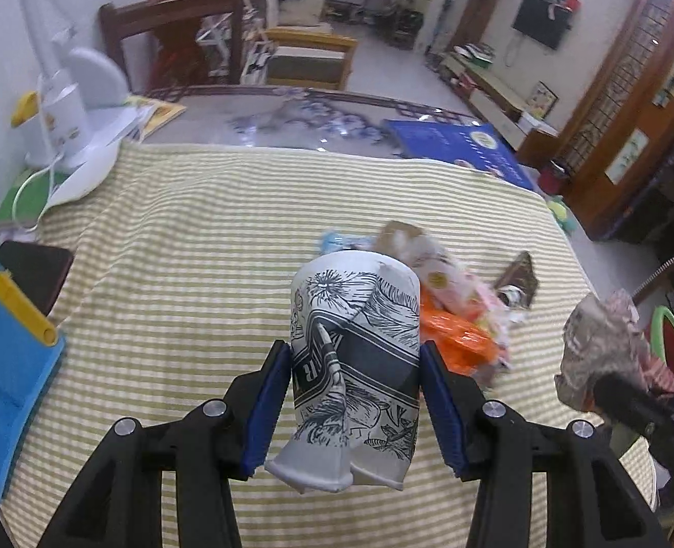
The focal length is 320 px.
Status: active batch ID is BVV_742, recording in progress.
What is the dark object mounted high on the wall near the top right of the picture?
It looks like a flat, dark screen, possibly a television.
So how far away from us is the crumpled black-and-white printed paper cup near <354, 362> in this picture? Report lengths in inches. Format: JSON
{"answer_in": 3.7}
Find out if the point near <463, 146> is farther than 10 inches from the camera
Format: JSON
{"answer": true}
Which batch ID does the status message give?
BVV_742
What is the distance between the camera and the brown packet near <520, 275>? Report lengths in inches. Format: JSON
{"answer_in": 12.0}
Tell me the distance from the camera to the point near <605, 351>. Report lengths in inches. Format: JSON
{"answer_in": 4.3}
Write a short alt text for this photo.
A robot gripper holds a crumpled, black-and-white printed item over a cluttered table with a striped cover.
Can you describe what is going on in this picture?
A black two-fingered gripper holds a crumpled white item with black printed drawings above a table covered by a striped cloth. Crumpled wrappers and other litter lie behind it, and another black gripper at the right holds a crumpled piece of packaging. A room with chairs and a wooden door is visible in the background.
